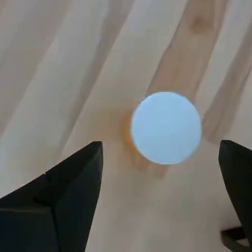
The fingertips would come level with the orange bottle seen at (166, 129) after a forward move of 4 cm.
